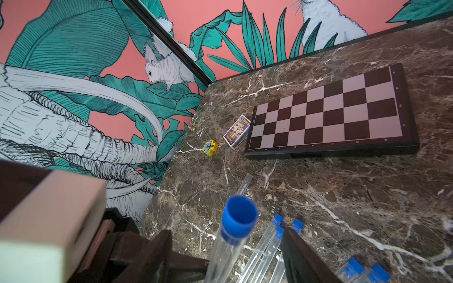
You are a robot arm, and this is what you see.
Input: Report the horizontal and vertical correction that brings the gripper in line with the chessboard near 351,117. Report lengths in millimeters.
Output: right: 216 / up: 7
Input: Report the horizontal and vertical correction that brings the gripper in line with the tube near 253,260. Report lengths in millimeters.
Output: right: 54 / down: 224
Input: How far does the blue stopper near 277,220 sit to either side of the jaws in millimeters?
Output: right: 97
Input: The chessboard: how far in front of the fingers, along the direction the hand points in millimeters? Leave out the unit.
Output: 202
